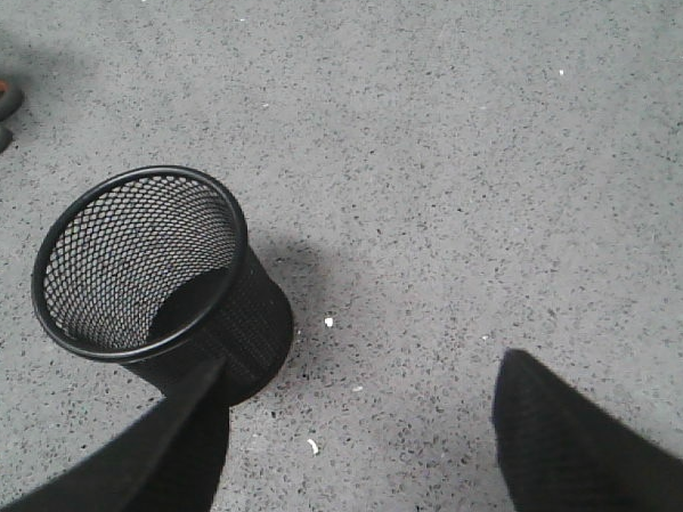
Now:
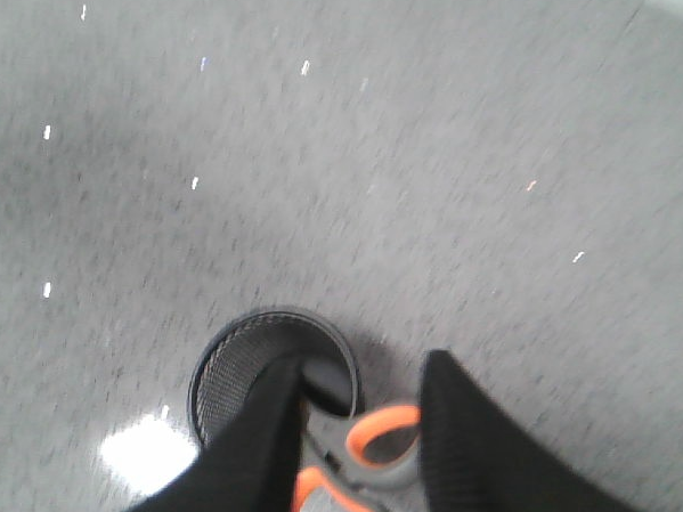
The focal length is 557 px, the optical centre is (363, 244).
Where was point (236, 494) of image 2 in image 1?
on the gripper
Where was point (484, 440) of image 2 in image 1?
on the gripper
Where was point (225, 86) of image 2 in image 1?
[96, 52]
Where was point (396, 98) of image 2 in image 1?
[276, 25]
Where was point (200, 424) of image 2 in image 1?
[54, 314]
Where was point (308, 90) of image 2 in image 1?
[184, 38]
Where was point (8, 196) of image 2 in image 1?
out of view
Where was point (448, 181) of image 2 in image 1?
[343, 83]
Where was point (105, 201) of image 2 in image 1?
out of view
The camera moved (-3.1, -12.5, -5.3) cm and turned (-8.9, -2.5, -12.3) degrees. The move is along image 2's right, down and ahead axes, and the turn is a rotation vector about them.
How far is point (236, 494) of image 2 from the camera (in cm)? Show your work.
Match in image 1: it moves with the camera, so can't triangulate
Depth: about 6.8 cm
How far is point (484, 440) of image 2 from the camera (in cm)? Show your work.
Match in image 1: it moves with the camera, so can't triangulate
Depth: about 7.9 cm
